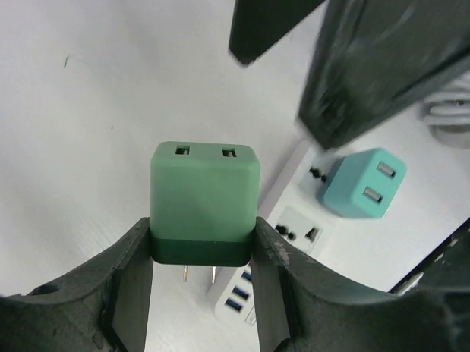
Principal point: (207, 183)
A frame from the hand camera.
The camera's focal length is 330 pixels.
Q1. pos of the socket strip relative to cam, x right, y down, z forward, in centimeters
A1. [6.0, 1.1, 23.7]

